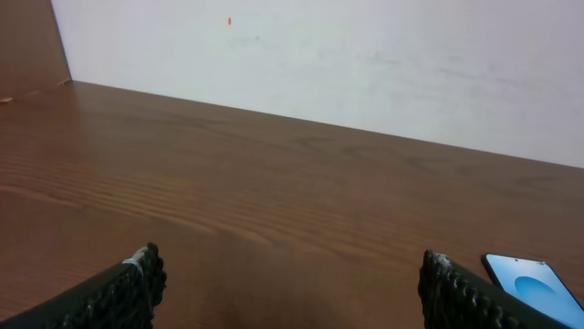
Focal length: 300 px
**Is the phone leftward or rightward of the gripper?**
right

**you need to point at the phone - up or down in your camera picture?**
down

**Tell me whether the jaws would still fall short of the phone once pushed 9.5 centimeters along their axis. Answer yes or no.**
yes

